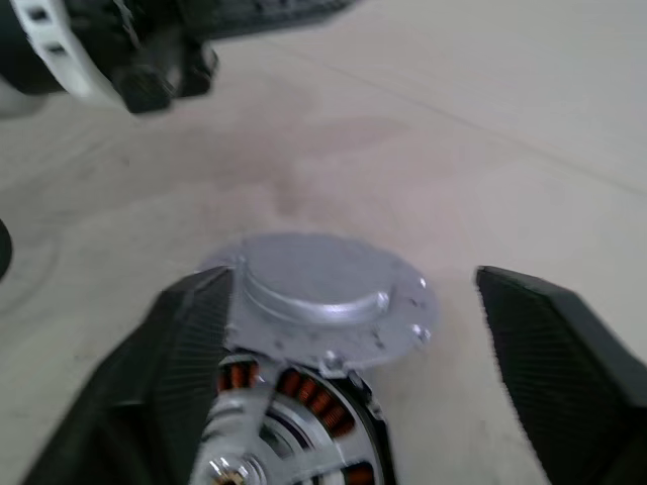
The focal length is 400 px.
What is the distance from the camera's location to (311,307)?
4.63 inches

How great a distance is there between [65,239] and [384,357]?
0.17 m

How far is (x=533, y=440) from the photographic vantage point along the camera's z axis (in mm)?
75

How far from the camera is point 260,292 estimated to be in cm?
12.2

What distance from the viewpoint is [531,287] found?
80 millimetres

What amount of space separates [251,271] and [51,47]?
87 mm

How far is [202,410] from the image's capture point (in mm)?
73

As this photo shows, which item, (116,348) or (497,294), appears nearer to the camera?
(116,348)

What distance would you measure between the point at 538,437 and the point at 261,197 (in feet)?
0.55

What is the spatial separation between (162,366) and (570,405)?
0.218ft

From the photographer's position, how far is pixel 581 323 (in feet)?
0.23

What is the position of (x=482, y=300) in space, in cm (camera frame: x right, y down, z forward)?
(4.1, 1.5, 9.9)

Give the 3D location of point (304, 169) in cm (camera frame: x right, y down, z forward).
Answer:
(-0.7, -4.1, 22.5)

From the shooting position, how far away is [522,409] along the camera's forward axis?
0.08m

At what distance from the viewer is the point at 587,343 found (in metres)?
0.07

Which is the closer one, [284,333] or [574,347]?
[574,347]

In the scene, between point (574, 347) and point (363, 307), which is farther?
point (363, 307)

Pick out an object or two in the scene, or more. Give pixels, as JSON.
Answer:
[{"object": "lid", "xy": [329, 292]}]
